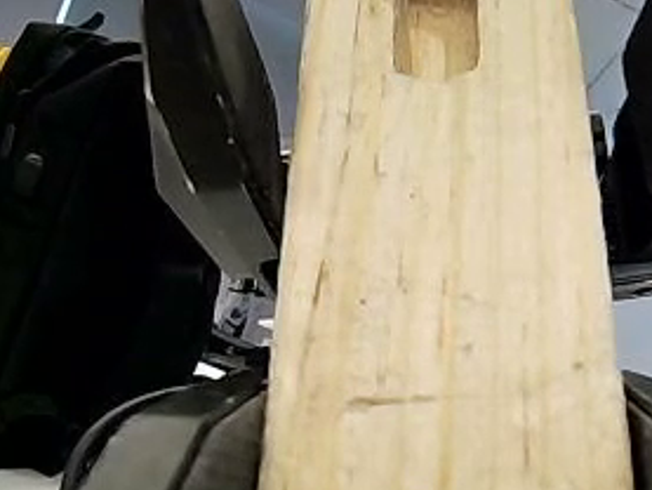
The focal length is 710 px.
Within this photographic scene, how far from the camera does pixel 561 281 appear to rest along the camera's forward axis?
8.2 cm

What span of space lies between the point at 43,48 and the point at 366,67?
0.71 meters

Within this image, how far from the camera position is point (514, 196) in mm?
90

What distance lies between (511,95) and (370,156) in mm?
22

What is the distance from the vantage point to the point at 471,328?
3.16 inches

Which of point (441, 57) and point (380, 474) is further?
point (441, 57)

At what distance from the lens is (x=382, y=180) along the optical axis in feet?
0.31

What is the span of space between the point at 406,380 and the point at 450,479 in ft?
0.04

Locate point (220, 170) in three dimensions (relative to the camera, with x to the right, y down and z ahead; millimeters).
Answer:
(-15, -11, 118)

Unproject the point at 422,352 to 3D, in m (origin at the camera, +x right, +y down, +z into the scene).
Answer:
(0.011, 0.012, 0.079)

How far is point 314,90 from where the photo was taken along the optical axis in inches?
4.07

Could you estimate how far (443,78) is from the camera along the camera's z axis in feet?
0.35

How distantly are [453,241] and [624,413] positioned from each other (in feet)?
0.10

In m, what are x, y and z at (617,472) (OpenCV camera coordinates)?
(0.030, 0.023, 0.067)

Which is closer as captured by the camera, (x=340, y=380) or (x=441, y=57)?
(x=340, y=380)

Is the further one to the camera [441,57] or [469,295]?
[441,57]

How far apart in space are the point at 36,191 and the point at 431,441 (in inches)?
27.91

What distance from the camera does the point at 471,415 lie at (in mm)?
74

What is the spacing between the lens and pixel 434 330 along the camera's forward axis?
0.265ft

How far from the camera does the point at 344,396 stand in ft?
0.26

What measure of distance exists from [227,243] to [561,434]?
0.07 metres
